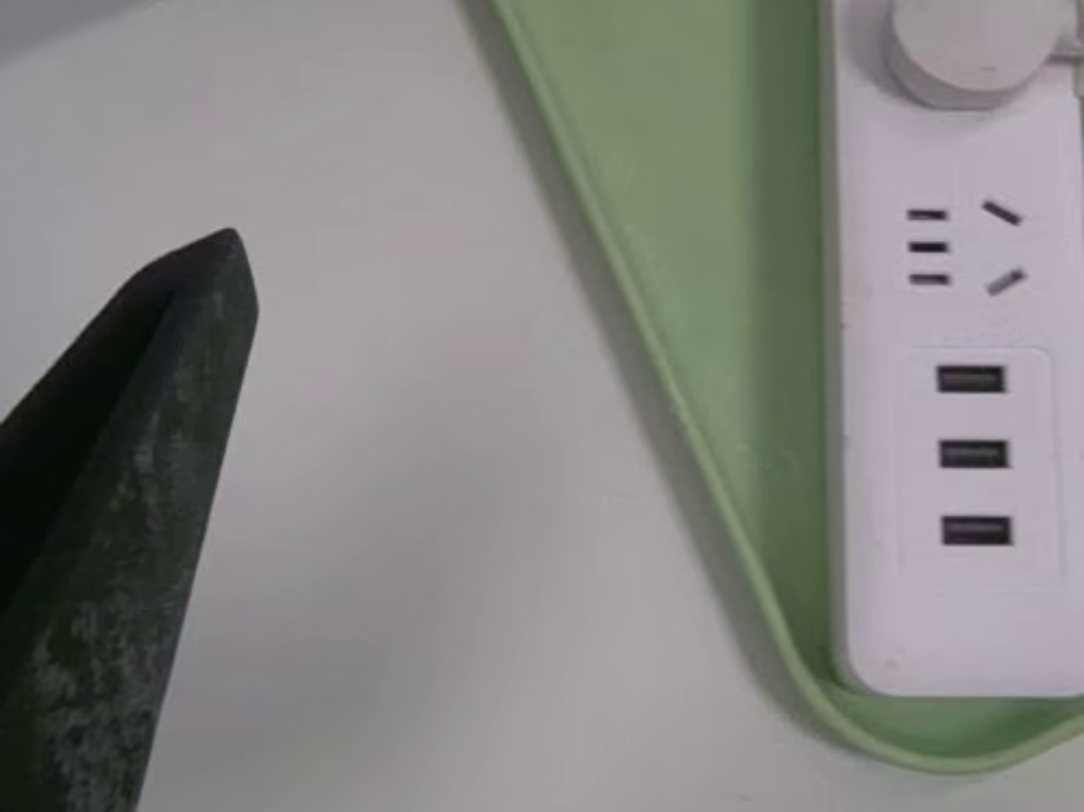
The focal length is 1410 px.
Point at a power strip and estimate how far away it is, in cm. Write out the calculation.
Pixel: (971, 538)
Endpoints: (830, 140), (1080, 130)
Apparent span = sqrt((1080 - 830)^2 + (140 - 130)^2) = 250 px
Real span: about 4.8 cm
Distance = focal length * real span / apparent span = 1410 * 4.8 / 250 = 27.1 cm
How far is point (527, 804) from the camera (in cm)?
27.5
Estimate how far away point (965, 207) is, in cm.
26.8
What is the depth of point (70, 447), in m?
0.093
